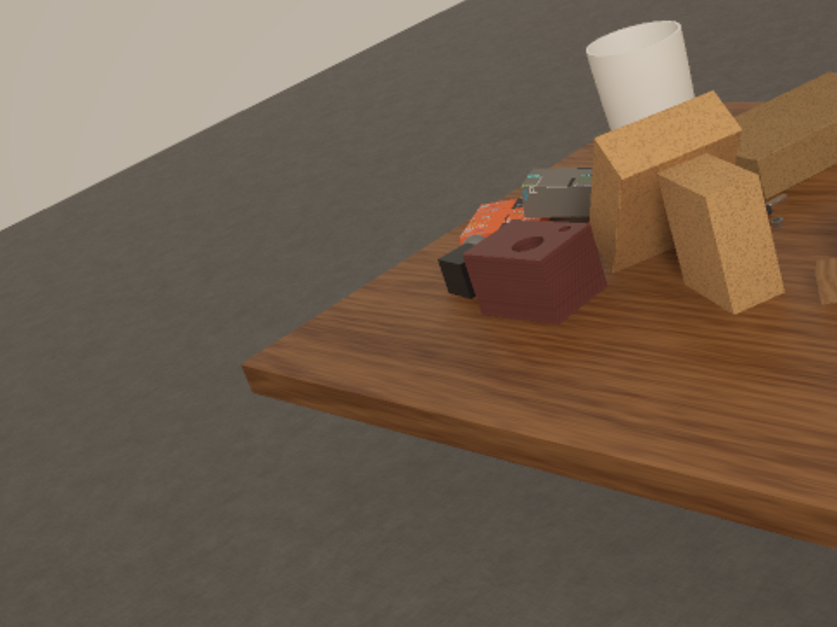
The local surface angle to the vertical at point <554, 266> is 0 deg.
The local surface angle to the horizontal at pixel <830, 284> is 90 deg.
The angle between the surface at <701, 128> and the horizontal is 37 deg.
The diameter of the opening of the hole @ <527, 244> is 25 mm.
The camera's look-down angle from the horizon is 22 deg.
